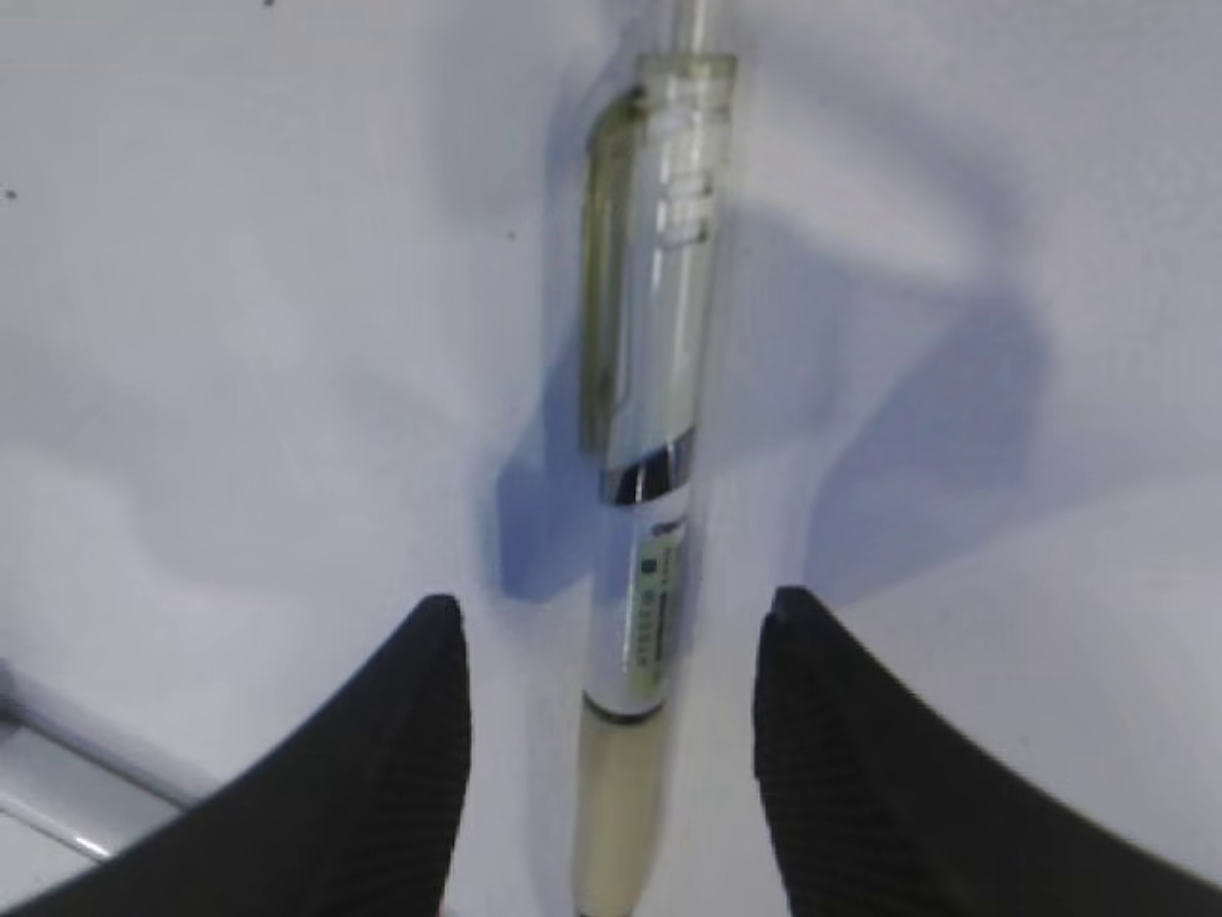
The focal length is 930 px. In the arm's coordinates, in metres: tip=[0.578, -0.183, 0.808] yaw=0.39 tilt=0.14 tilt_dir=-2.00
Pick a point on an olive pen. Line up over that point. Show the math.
Olive pen: pixel (650, 497)
Going straight down, the gripper lands at: (607, 609)
Offset right in the image ≈ 0.005 m
Offset up in the image ≈ 0.016 m
Image right, in the arm's axes = (cos(yaw), sin(yaw)) = (cos(0.39), sin(0.39)) = (0.925, 0.380)
Image up, in the arm's axes = (-sin(yaw), cos(yaw)) = (-0.380, 0.925)
Move = offset right · image right + offset up · image up = 0.005 · (0.925, 0.380) + 0.016 · (-0.380, 0.925) = (-0.001, 0.017) m
Goal = tip + move = (0.578, -0.183) + (-0.001, 0.017) = (0.577, -0.166) m
Length of the move = √((-0.001)² + 0.017²) = 0.017 m
Lined up before moving (within 0.02 m)? 0.017 < 0.02, so yes
